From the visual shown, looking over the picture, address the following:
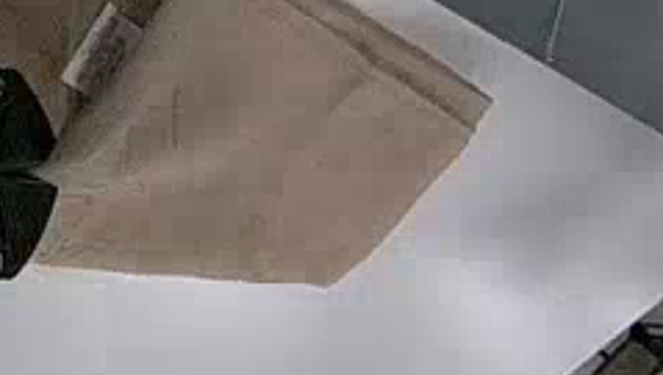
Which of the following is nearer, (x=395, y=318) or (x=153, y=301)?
(x=153, y=301)

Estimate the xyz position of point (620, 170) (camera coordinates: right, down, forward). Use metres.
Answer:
(0.258, -0.016, 0.578)

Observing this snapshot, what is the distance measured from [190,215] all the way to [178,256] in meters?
0.035

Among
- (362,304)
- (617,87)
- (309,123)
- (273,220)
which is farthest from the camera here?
(617,87)

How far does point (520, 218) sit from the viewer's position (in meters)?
0.567

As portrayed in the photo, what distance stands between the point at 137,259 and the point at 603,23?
1.579m

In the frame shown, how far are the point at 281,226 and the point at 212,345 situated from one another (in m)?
0.160

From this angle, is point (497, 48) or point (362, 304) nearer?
point (497, 48)

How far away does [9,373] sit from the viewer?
0.436m

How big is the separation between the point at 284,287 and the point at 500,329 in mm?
318

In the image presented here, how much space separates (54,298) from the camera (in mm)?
404

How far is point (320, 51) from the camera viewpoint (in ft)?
1.077

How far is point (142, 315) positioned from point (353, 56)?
25.8 cm

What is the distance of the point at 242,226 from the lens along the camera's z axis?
402 mm

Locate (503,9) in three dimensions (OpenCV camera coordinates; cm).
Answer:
(39.9, -42.0, 146.7)

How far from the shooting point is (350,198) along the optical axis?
43.3 centimetres

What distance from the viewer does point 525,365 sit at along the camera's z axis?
0.804 meters

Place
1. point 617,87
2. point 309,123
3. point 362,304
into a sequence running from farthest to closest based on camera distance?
point 617,87, point 362,304, point 309,123

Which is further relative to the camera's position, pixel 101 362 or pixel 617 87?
pixel 617 87

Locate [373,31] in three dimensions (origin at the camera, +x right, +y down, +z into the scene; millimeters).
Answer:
(22, -87, 342)

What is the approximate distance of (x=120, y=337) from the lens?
0.460m

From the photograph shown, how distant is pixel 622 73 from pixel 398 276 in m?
1.510

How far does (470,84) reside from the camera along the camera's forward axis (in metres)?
0.405
